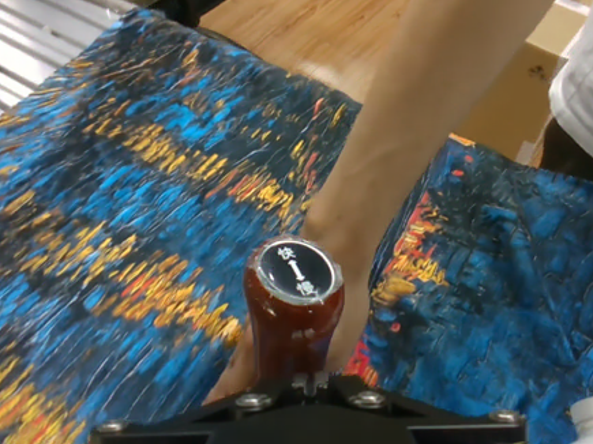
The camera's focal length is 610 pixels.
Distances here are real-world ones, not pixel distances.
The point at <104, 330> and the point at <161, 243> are 9.2 centimetres apart.
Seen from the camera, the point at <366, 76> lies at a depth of 187.4 centimetres.
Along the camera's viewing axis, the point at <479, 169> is 59.8 centimetres out.
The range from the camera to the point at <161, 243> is 55.8 centimetres.
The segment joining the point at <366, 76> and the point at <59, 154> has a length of 138.2 centimetres.
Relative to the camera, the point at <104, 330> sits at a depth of 50.6 centimetres.
